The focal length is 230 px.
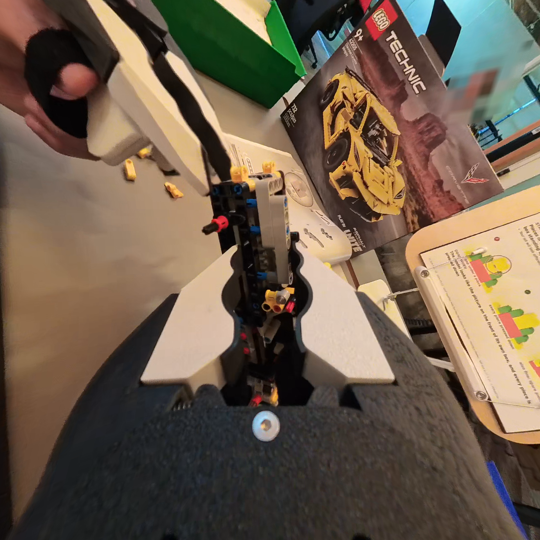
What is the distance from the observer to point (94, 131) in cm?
12.8

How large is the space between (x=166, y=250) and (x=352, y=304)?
0.735 feet

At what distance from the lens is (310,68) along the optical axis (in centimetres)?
293.2

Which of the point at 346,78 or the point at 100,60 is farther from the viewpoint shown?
the point at 346,78

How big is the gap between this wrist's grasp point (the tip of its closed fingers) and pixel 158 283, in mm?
144

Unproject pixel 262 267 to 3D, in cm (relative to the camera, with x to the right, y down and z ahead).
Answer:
(-0.5, -0.2, 14.7)

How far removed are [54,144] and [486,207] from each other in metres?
0.538

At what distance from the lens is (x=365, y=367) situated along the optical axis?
6.5cm

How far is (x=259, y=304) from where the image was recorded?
15.2cm

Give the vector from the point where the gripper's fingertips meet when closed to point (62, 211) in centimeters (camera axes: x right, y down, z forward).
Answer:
(-18.6, -3.7, 5.2)

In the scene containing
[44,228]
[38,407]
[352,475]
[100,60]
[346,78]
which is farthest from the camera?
[346,78]

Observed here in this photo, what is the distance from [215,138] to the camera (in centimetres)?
15.0

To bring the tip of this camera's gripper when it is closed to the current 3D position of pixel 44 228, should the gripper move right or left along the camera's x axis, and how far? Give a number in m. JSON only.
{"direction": "left", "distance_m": 0.190}

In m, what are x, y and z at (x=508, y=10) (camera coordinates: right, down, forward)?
(2.962, -3.213, 2.809)

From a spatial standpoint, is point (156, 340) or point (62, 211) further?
point (62, 211)

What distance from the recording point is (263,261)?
145 millimetres

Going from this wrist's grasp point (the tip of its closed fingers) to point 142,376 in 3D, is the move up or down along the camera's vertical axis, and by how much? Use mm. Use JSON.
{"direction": "down", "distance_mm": 45}

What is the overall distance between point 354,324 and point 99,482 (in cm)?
7.4

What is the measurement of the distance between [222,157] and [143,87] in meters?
0.054

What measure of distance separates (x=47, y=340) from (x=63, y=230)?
0.307 ft

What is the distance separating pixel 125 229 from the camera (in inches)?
9.19

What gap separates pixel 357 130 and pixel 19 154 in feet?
1.627

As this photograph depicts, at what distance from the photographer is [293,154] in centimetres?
52.5

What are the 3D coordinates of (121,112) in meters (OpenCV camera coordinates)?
(-0.078, -0.082, 0.118)

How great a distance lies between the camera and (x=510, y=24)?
111.39 inches

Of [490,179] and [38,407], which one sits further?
[490,179]

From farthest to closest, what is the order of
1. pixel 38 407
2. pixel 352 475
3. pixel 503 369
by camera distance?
pixel 503 369, pixel 38 407, pixel 352 475
